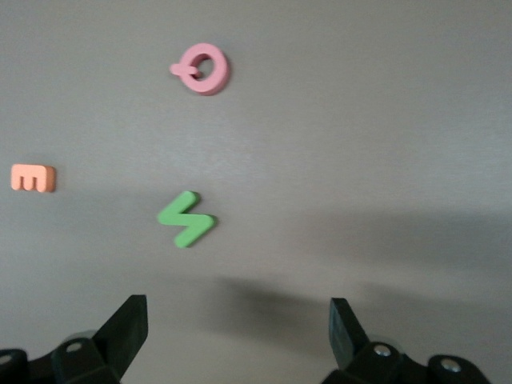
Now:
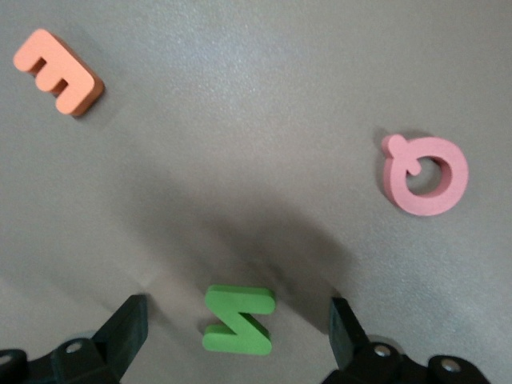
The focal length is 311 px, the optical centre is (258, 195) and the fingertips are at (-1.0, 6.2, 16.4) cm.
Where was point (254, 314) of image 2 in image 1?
[189, 208]
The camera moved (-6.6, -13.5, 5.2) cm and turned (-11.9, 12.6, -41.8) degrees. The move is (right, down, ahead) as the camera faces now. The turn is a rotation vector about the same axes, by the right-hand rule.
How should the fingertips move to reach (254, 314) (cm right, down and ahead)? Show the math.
Same point in image 1: (189, 208)
Lens distortion: small
Without the rotation = (189, 208) rotated by (11.9, -12.6, 41.8) degrees = (149, 66)
Parallax in y = 66 - 314 = -248 px
Pixels from centre = 66 - 195 = -129 px
Depth = (focal length * move down - pixels from centre * move ahead) / parallax = (311 * (-13.5) - (-129) * 5.2) / (-248) = (-4198.5 - (-670.8)) / (-248) = -3527.7 / (-248) = 14.2 cm
Right of the camera = (x - centre x) * depth / focal length = (254 - 258) * 14.2 / 311 = -0.2 cm
Down from the camera = (y - centre y) * depth / focal length = (314 - 195) * 14.2 / 311 = 5.4 cm
From the fingertips = (right, down, depth) - fingertips = (-0.2, 5.4, 14.2) - (-1.0, 6.2, 16.4) = (0.8, -0.8, -2.2) cm
Between the fingers? yes
